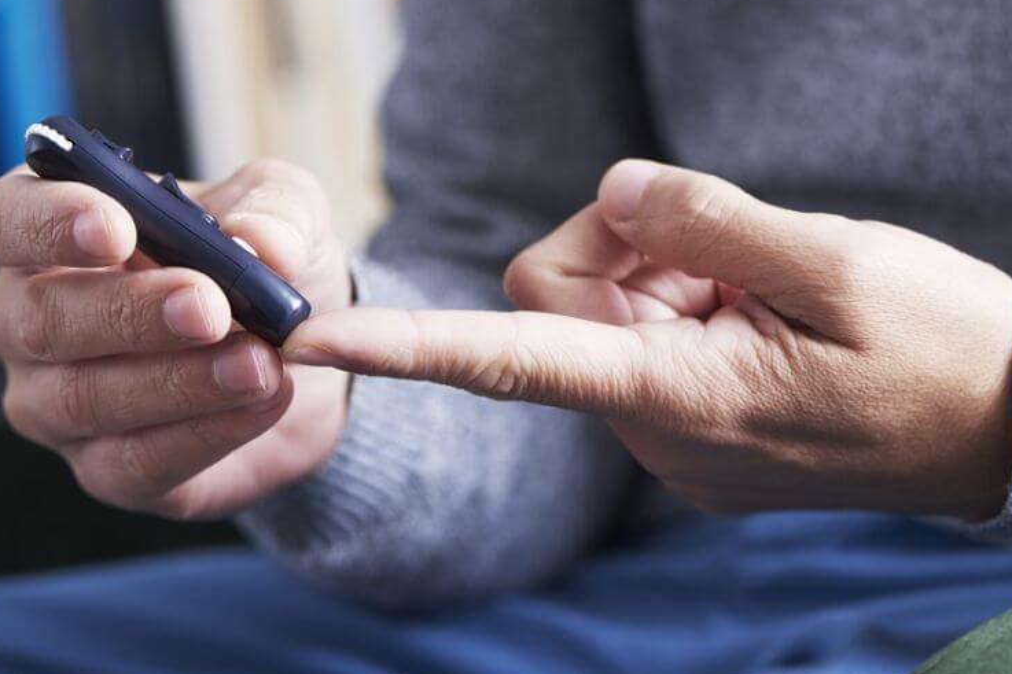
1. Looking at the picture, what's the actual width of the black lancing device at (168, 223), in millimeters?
17 millimeters
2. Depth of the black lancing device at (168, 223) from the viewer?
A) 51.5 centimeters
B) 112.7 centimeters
A
